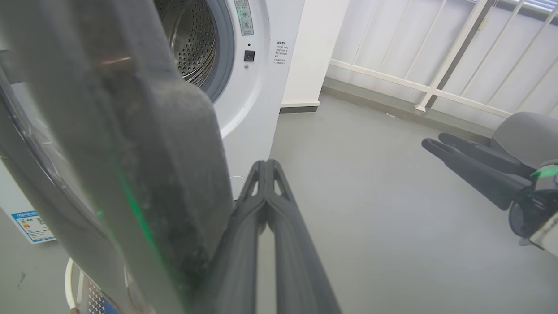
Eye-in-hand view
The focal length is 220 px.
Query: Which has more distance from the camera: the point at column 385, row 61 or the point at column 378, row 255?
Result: The point at column 385, row 61
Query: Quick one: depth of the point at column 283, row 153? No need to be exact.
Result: About 103 cm
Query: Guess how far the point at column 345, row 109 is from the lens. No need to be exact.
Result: About 159 cm
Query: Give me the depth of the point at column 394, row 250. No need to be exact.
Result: About 72 cm
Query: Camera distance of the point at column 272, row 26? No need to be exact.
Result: About 43 cm
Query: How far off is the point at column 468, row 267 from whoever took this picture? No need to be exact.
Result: About 72 cm
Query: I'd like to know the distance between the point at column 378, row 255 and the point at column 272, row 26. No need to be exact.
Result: About 71 cm
